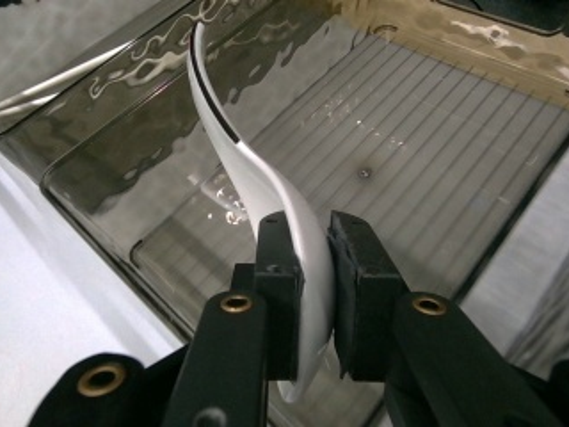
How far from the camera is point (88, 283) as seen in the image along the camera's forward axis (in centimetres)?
21.2

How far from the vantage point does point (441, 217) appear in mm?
205

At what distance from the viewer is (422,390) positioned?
5.7cm

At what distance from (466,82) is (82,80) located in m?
0.225

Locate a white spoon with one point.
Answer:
[251,178]

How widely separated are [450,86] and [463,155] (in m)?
0.057

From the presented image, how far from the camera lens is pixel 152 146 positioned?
23.2cm

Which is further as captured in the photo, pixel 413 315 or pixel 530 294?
pixel 530 294

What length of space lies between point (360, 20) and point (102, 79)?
19.8 centimetres

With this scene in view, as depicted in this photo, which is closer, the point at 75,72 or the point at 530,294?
the point at 530,294

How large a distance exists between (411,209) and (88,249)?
186 millimetres

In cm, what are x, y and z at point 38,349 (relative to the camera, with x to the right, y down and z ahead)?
(-13.0, 7.2, 19.7)

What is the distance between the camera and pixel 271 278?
2.97 inches

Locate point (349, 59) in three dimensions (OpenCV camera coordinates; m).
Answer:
(0.046, -0.111, 0.280)

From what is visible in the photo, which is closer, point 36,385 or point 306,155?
point 36,385

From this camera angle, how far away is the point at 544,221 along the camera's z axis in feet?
0.650

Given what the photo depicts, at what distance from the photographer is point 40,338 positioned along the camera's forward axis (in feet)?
0.655

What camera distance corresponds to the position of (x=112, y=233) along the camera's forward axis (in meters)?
0.226
